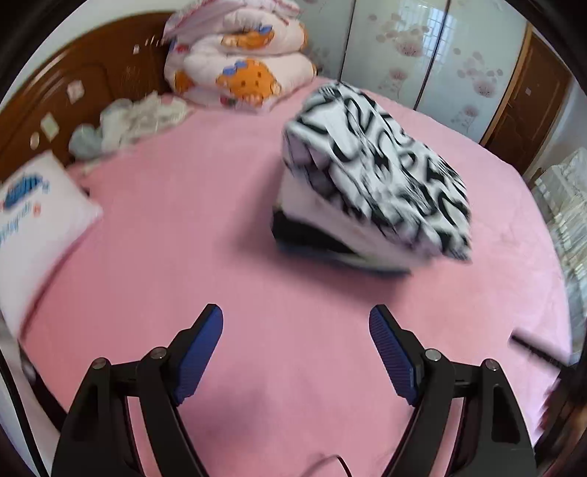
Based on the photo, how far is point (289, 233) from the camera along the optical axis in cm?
33.9

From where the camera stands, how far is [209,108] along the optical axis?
683mm

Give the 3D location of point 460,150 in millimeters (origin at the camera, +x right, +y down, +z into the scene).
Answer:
(757, -413, 783)

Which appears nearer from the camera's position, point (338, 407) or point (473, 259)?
point (338, 407)

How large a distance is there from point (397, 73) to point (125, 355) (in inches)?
93.31

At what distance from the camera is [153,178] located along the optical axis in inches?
17.47

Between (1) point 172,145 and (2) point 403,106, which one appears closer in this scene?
(1) point 172,145

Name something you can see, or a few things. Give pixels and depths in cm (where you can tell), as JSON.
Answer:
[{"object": "wooden headboard", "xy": [73, 83]}, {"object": "rolled pink quilt", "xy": [239, 67], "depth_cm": 63.6}, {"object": "crumpled pale garment", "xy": [135, 120], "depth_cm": 54.1}, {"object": "pink bed", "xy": [183, 238], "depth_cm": 36.0}, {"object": "white pillow", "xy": [31, 219]}, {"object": "folded black-and-white patterned garment", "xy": [372, 175]}]

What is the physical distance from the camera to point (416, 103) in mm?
1613

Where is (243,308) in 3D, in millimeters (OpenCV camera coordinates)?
(-70, 96, 303)

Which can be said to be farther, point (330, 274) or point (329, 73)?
point (329, 73)

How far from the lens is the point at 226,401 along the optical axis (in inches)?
8.79

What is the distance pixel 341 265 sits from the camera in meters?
0.361

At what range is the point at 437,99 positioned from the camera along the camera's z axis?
4.881 feet

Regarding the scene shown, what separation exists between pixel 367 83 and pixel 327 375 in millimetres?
2232

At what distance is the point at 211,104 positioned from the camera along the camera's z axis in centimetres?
69.7

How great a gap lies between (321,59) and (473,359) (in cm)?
235.3

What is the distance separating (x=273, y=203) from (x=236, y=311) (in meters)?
0.211
